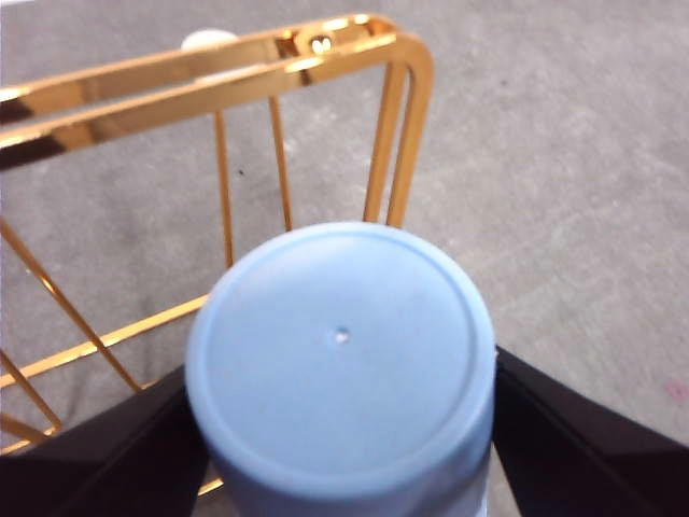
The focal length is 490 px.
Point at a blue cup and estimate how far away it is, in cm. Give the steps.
Position in the image: (340, 352)
Edges: (186, 369), (494, 369)
Size in the image = 494 - 186 = 308 px
True size ~ 5.6 cm
Depth = focal length * true size / size in the image = 490 * 5.6 / 308 = 8.9 cm
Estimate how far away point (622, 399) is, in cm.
25.1
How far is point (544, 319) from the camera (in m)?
0.28
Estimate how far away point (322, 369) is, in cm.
8.7
